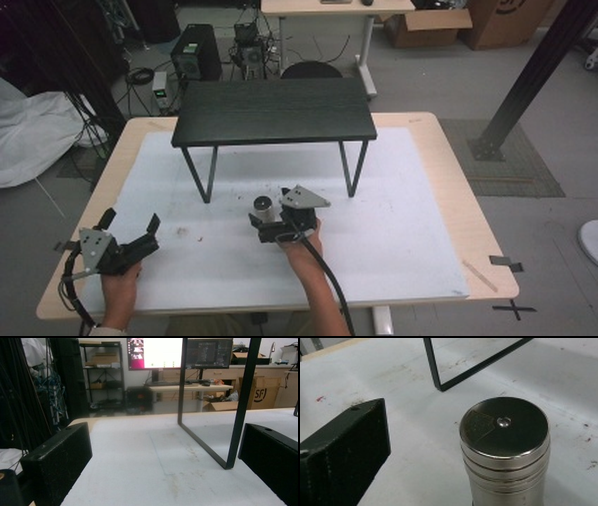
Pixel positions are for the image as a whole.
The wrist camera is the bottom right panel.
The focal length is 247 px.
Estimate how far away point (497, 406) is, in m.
0.121
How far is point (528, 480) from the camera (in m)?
0.106
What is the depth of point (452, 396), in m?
0.264
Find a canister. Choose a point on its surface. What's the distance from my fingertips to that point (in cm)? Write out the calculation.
Where the fingertips would meet: pixel (501, 407), depth ≈ 11.2 cm
Canister: pixel (505, 464), depth ≈ 9.7 cm
Forward = object depth - fingertip depth = 9.7 - 11.2 = -1.5 cm
Right of the fingertips ≈ 0.0 cm
Down from the fingertips ≈ 2.2 cm
Distance = √(forward² + right² + down²) = √((-1.5)² + 0.0² + 2.2²) = 2.7 cm
